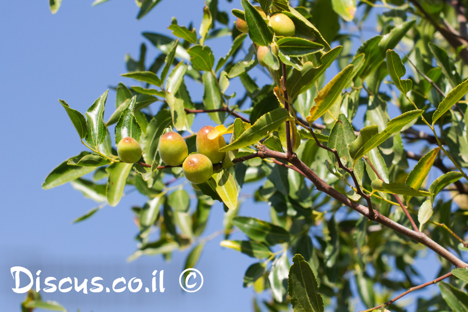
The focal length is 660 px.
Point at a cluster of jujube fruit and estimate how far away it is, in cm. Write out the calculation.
Location: (180, 154)
Edge pixels: (117, 148), (223, 156)
Span in pixels = √((223 − 117)² + (156 − 148)²) = 106 px
Physical span ≈ 6.9 cm
Distance = focal length × physical span ÷ span in pixels = 660 × 6.9 ÷ 106 = 43.0 cm
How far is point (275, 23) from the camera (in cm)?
41.7
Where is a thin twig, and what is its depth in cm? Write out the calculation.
Location: (395, 196)
Edge pixels: (366, 157), (418, 231)
Span in pixels = √((418 − 366)² + (231 − 157)²) = 90 px
Physical span ≈ 6.6 cm
Distance = focal length × physical span ÷ span in pixels = 660 × 6.6 ÷ 90 = 48.4 cm
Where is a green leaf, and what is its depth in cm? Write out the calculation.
Location: (378, 138)
Edge pixels: (350, 151), (420, 109)
Span in pixels = √((420 − 350)² + (151 − 109)²) = 82 px
Physical span ≈ 5.3 cm
Distance = focal length × physical span ÷ span in pixels = 660 × 5.3 ÷ 82 = 42.7 cm
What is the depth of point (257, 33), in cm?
40.5
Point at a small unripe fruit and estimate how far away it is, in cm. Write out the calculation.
Location: (210, 145)
Edge pixels: (199, 129), (220, 161)
Span in pixels = √((220 − 199)² + (161 − 129)²) = 38 px
Physical span ≈ 2.5 cm
Distance = focal length × physical span ÷ span in pixels = 660 × 2.5 ÷ 38 = 43.4 cm
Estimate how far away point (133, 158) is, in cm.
43.7
